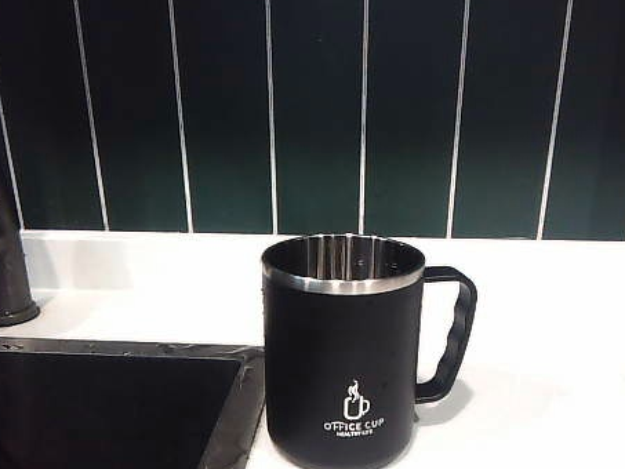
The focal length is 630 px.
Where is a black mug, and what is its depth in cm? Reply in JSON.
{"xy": [344, 356], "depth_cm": 29.9}
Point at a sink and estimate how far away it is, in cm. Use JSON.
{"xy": [61, 457], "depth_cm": 48.8}
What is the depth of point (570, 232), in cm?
54.1
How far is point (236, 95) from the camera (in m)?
0.520
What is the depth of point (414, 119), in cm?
51.5
